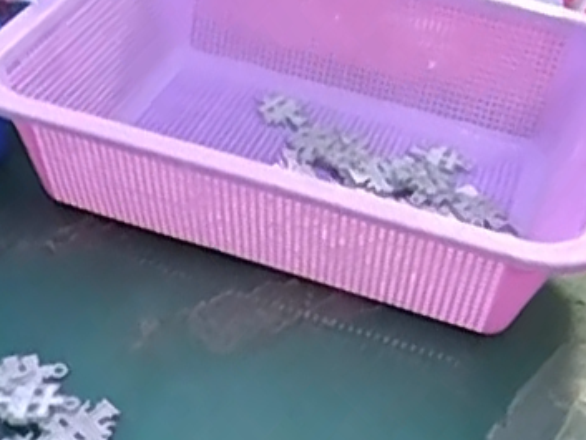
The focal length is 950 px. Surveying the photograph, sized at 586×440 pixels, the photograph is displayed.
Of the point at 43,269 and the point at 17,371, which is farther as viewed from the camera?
the point at 43,269

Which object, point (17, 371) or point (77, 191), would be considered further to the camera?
point (77, 191)

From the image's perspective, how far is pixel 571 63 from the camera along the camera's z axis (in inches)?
20.89

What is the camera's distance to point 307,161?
52.3cm

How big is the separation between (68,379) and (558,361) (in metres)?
0.22

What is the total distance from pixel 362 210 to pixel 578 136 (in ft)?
0.55

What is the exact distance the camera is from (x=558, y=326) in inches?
18.15

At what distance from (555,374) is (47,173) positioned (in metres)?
0.26

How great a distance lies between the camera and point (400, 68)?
0.57 m

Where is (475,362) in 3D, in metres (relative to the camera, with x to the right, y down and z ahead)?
(0.084, 0.065, 0.434)

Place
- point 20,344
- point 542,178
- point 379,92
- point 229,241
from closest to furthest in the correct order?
point 20,344
point 229,241
point 542,178
point 379,92

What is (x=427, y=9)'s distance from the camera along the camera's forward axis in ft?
1.80

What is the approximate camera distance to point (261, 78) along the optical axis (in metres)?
0.59

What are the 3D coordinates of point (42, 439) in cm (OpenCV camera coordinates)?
(-9.8, 8.6, 36.9)

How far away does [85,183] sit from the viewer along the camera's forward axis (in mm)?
465

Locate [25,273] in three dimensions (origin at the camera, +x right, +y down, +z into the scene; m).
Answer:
(-0.126, 0.025, 0.448)

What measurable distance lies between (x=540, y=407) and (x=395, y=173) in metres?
0.15

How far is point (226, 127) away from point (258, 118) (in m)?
0.02

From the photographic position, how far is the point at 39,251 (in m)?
0.46

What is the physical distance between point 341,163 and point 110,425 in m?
0.20

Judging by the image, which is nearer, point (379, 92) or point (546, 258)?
point (546, 258)

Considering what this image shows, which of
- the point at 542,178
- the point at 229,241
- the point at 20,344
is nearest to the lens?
the point at 20,344

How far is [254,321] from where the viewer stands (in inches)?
17.38
